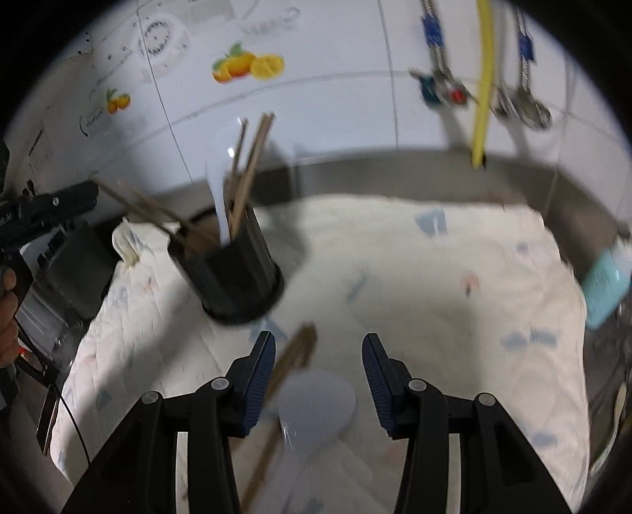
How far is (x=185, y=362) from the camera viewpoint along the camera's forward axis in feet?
0.804

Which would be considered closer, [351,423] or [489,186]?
[351,423]

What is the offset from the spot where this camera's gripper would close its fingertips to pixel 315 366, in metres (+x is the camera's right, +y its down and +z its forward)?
(-0.003, 0.054, 0.094)

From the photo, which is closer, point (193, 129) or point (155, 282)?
point (193, 129)

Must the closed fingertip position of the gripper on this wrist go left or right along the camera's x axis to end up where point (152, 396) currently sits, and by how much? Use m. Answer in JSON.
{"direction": "left", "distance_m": 0.058}

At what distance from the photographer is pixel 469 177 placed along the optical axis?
0.282m

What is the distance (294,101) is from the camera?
0.259 metres

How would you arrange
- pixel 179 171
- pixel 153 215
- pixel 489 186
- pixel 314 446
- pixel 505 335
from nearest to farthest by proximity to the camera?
pixel 314 446, pixel 505 335, pixel 489 186, pixel 179 171, pixel 153 215

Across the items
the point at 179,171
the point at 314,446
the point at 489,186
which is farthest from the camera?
the point at 179,171

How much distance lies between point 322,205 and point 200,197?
0.197m

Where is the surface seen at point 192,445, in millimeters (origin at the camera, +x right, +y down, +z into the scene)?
(-33, 45, 46)

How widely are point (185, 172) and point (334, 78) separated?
0.276 metres

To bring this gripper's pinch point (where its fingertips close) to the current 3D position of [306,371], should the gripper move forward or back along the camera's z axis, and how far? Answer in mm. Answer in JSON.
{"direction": "forward", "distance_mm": 92}

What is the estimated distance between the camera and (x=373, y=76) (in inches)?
8.77

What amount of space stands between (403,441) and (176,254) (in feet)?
0.926

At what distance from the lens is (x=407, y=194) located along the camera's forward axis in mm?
317

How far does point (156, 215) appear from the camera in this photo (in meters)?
0.374

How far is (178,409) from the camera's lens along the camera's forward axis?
63 millimetres

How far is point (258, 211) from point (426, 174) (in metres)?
0.254

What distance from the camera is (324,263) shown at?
1.035ft

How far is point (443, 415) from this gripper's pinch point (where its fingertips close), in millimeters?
81

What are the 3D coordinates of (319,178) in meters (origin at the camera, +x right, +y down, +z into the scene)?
(0.004, -0.129, 0.314)

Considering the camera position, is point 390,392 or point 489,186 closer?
point 390,392

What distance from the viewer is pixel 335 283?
0.291m

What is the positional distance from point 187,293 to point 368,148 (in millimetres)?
335

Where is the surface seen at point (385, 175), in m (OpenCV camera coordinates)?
(0.093, -0.132, 0.302)

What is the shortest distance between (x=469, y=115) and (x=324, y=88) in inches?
8.03
